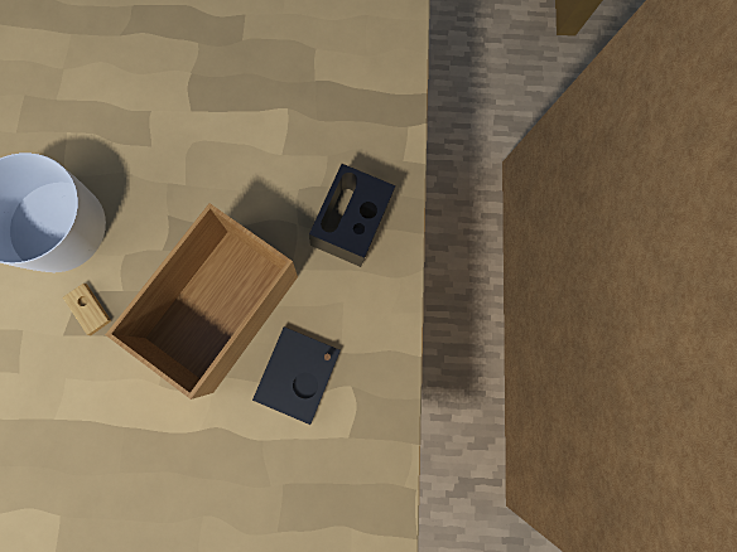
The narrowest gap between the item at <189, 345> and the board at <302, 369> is 2.5 cm.
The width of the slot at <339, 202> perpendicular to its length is 2.2 cm.
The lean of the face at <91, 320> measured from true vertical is 89°.
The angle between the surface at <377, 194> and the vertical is 90°.
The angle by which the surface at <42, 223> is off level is 0°.
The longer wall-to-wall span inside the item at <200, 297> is 17.9 cm.
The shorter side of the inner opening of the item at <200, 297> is 11.1 cm.
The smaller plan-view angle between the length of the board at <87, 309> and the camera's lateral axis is 52°.
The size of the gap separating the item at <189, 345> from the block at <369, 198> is 4.6 cm.
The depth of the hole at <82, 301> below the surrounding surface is 0.8 cm.
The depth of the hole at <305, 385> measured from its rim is 0.8 cm.
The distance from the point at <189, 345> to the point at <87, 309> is 14.5 cm.
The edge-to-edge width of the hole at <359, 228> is 1.5 cm.
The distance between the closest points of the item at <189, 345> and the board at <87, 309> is 4.8 cm.
